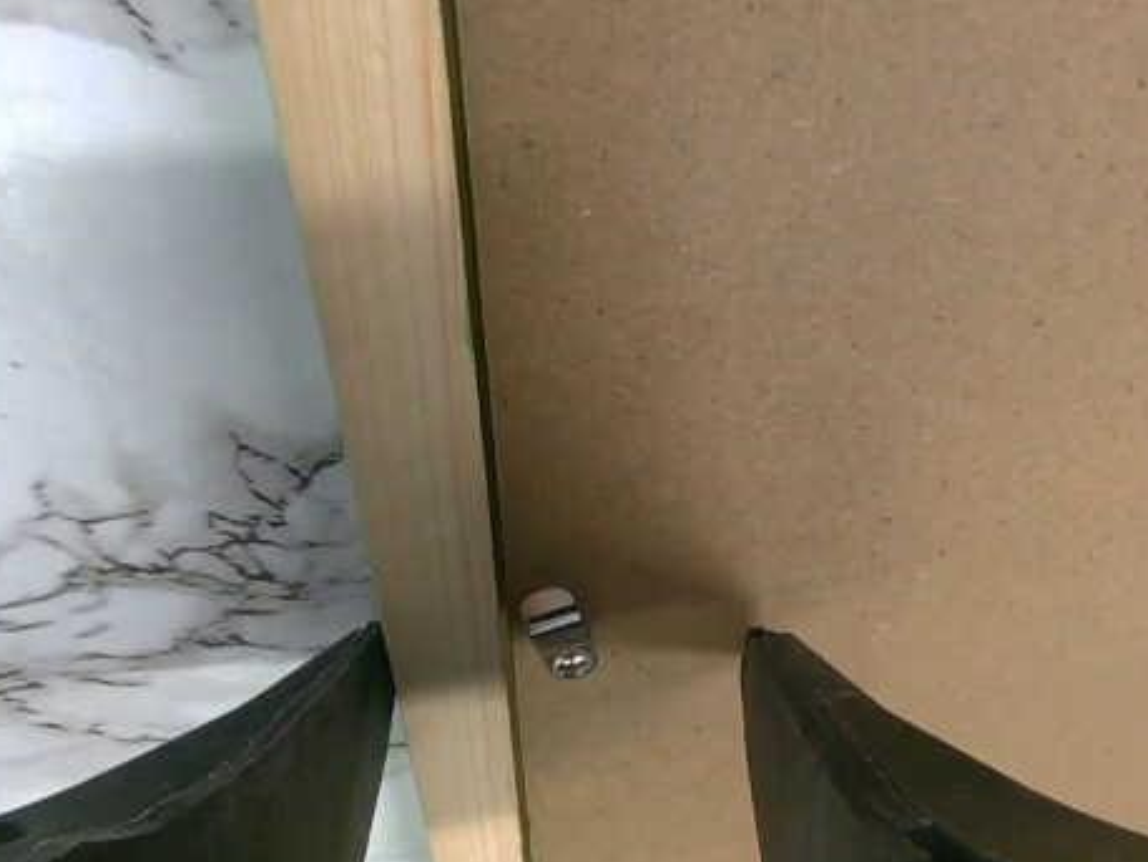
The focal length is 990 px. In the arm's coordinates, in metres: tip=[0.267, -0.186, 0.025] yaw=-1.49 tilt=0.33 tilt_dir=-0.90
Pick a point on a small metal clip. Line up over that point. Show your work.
Small metal clip: at (556, 627)
Going straight down, the gripper lands at: (567, 632)
Gap right in the picture: about -0.002 m
Gap up in the picture: about 0.002 m
Picture right, in the arm's axes = (cos(yaw), sin(yaw)) = (cos(-1.49), sin(-1.49)) = (0.081, -0.997)
Picture up, in the arm's axes = (-sin(yaw), cos(yaw)) = (0.997, 0.081)
Move = gap right * picture right + gap up * picture up = -0.002 * (0.081, -0.997) + 0.002 * (0.997, 0.081) = (0.002, 0.002) m
Goal = tip + move = (0.267, -0.186) + (0.002, 0.002) = (0.269, -0.184) m
Length of the move = sqrt(0.002^2 + 0.002^2) = 0.003 m
Lined up before moving (within 0.02 m)? 0.003 < 0.02, so yes
